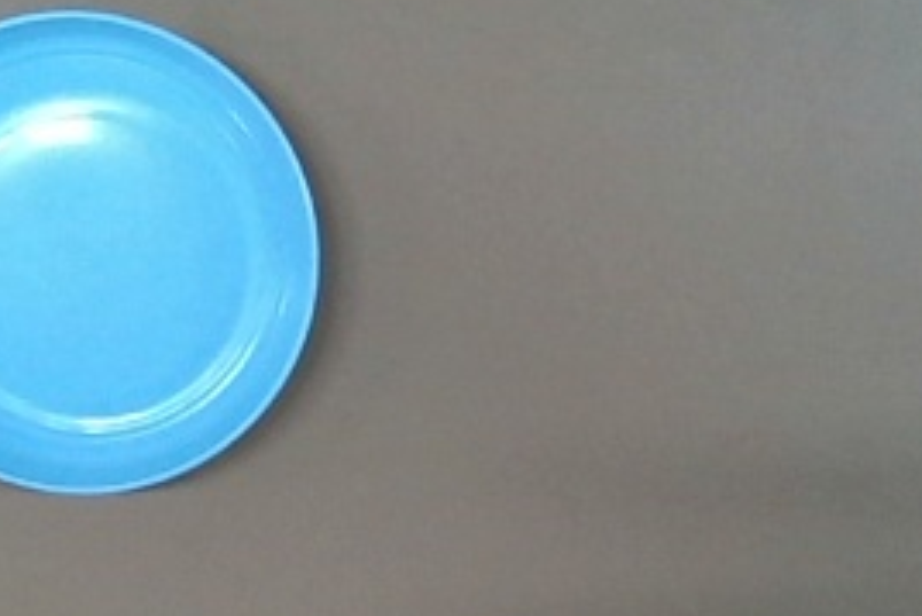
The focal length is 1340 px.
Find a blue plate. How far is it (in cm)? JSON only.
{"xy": [80, 249], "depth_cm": 56.5}
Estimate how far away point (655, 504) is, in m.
0.593
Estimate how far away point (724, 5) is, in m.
0.557
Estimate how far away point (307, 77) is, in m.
0.560
